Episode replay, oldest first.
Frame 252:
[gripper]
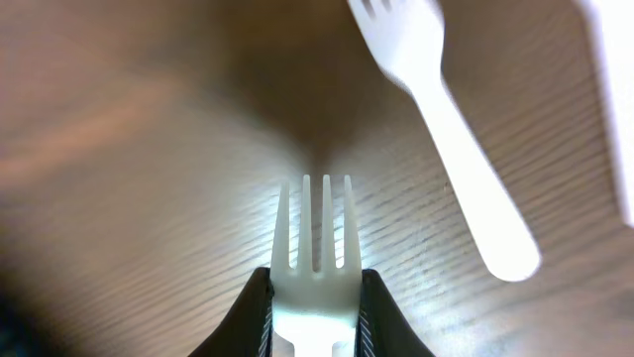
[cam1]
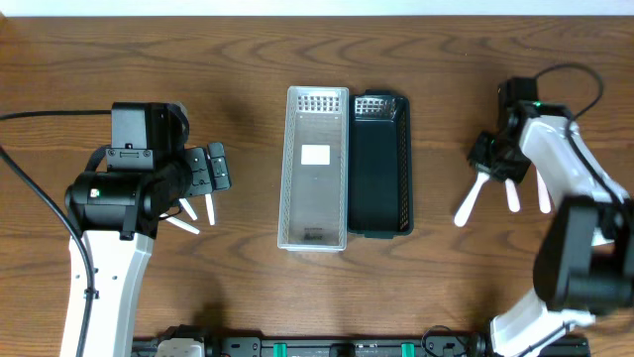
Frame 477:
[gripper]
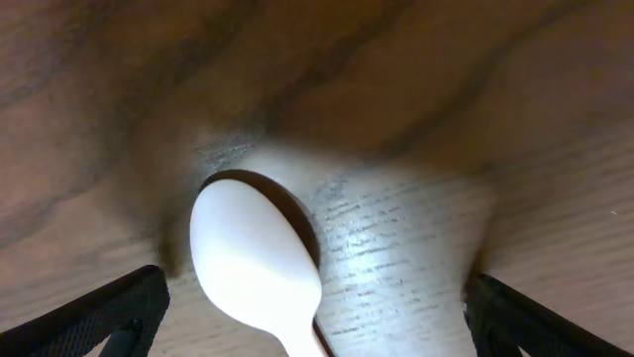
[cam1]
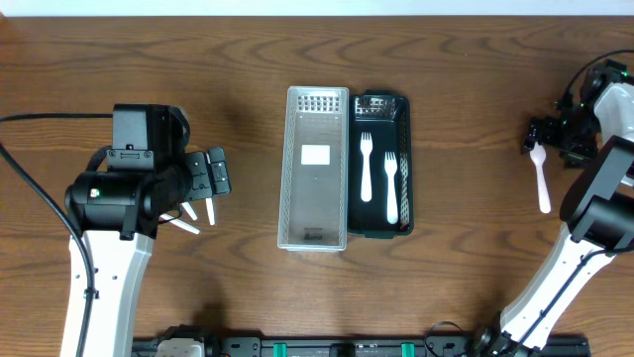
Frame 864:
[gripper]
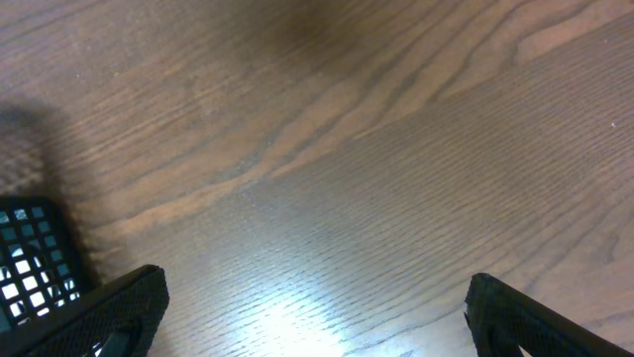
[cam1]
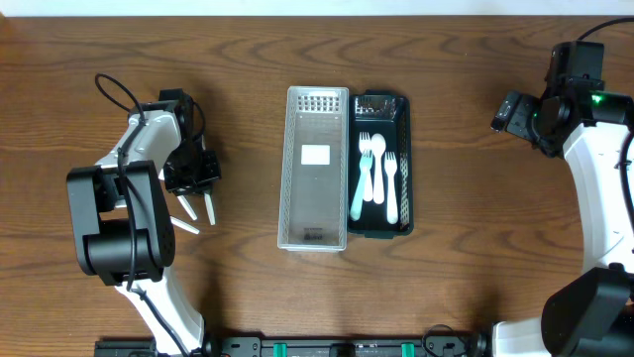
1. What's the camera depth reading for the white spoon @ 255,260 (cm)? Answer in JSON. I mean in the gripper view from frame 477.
{"estimate_cm": 8.6}
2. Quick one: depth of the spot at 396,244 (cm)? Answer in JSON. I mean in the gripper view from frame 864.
{"estimate_cm": 26.6}
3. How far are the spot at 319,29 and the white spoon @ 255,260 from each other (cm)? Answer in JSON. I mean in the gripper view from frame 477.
{"estimate_cm": 5.9}
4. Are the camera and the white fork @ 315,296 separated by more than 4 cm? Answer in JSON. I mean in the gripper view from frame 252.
{"estimate": true}
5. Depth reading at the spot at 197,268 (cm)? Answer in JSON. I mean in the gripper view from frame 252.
{"estimate_cm": 16.1}
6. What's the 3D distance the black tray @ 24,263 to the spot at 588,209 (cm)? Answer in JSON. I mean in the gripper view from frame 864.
{"estimate_cm": 43.1}
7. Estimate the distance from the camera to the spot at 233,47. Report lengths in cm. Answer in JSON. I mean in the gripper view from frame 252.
{"estimate_cm": 12.6}
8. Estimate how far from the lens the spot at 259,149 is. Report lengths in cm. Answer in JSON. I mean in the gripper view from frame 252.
{"estimate_cm": 13.9}
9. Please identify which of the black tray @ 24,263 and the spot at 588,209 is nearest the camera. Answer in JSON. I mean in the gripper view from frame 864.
{"estimate": "black tray @ 24,263"}
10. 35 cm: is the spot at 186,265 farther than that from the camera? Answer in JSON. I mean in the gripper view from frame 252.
{"estimate": false}
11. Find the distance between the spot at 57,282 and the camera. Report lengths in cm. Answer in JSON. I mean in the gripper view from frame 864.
{"estimate_cm": 24.2}
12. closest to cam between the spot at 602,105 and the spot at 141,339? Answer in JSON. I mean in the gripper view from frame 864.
{"estimate": "spot at 141,339"}
